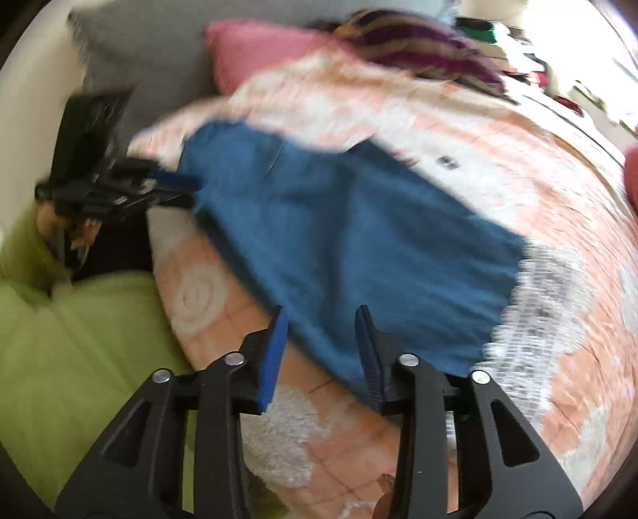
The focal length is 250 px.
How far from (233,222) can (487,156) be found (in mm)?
388

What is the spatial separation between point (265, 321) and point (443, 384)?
13.2 cm

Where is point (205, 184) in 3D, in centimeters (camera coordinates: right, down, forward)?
(-13.2, -8.3, 26.1)

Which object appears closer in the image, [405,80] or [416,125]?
[416,125]

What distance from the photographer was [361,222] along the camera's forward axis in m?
0.21

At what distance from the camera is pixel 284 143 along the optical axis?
0.32m

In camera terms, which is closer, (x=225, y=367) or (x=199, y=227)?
(x=225, y=367)

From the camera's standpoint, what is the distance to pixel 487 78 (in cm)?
50.8

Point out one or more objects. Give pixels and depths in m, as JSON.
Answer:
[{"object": "pants", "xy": [339, 231], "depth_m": 0.208}]

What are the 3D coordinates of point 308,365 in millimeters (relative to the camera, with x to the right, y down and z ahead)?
(-6, 72, 149)

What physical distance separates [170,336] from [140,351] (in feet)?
0.12

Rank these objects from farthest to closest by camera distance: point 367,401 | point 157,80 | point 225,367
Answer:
point 157,80, point 367,401, point 225,367

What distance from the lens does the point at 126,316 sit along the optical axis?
0.615 ft

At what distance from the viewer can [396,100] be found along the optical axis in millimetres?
461

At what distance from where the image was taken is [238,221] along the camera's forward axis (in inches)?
8.99

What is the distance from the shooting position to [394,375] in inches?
2.81

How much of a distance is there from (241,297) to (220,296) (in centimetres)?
2.1

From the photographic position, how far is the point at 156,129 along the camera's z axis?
0.47m
